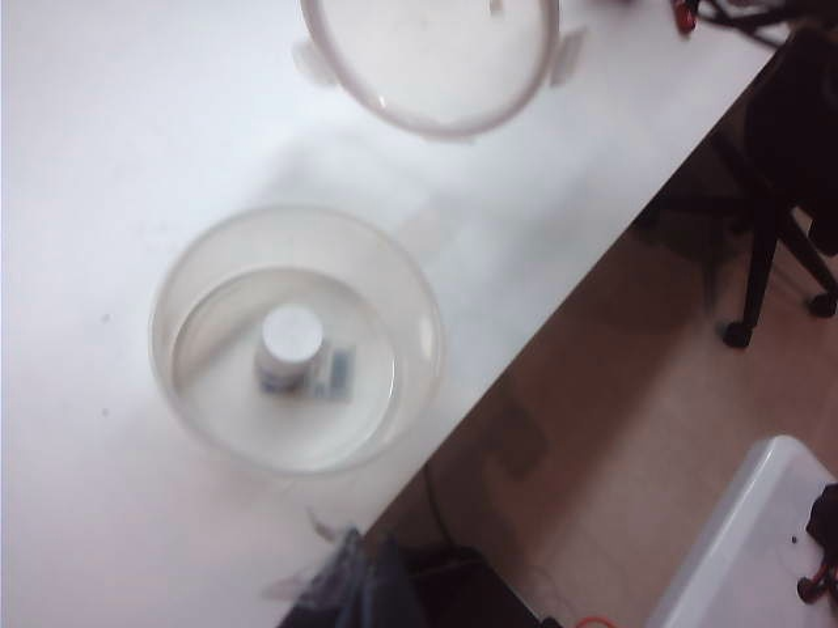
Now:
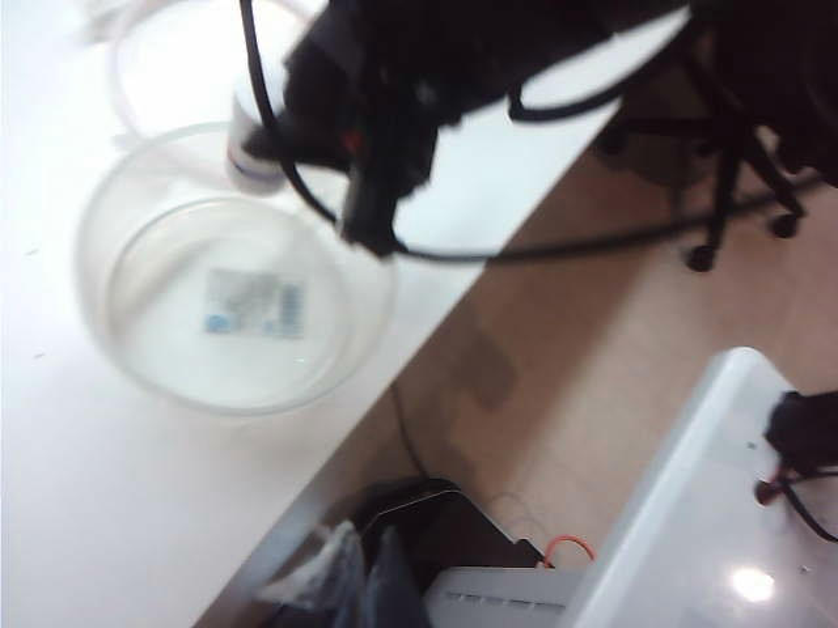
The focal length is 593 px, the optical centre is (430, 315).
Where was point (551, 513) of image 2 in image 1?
[580, 593]
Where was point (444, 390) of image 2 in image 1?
[473, 456]
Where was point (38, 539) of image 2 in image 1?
[90, 589]
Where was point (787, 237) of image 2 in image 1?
[826, 317]
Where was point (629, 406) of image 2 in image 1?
[662, 483]
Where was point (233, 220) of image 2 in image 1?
[293, 287]
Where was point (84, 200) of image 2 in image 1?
[160, 265]
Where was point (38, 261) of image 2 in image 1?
[114, 319]
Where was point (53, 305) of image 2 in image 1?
[123, 361]
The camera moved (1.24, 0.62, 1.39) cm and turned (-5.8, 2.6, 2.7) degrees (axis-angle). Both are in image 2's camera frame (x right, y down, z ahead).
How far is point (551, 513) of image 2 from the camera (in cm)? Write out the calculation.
Match in image 1: (580, 593)
Lens distortion: small
Without the rotation = (580, 593) rotated by (5.8, -2.6, -2.7) degrees = (557, 514)
Shift in x = 557 - 551 = 6 px, too small to triangulate
Depth by eye ≈ 127.0 cm
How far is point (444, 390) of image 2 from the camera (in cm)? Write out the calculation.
Match in image 1: (473, 456)
Lens distortion: small
Without the rotation = (473, 456) rotated by (5.8, -2.6, -2.7) degrees = (451, 392)
Shift in x = 451 - 444 = 7 px, too small to triangulate
Depth by eye ≈ 124.8 cm
